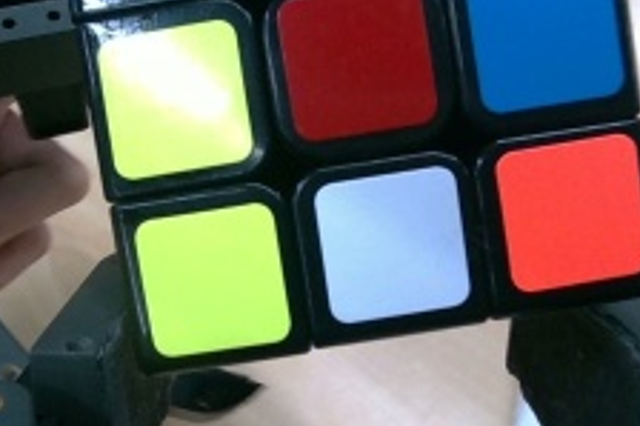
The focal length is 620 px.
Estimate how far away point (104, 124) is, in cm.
6.8
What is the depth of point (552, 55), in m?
0.064
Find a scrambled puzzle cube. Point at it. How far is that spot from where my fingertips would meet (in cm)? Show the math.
Where the fingertips would meet: at (341, 284), depth ≈ 11.2 cm
Scrambled puzzle cube: at (372, 147), depth ≈ 6.7 cm
Forward = object depth - fingertip depth = 6.7 - 11.2 = -4.5 cm
Right of the fingertips ≈ 0.0 cm
Down from the fingertips ≈ -1.7 cm
Total distance = √(forward² + right² + down²) = √((-4.5)² + 0.0² + (-1.7)²) = 4.8 cm
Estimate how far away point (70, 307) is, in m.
0.079
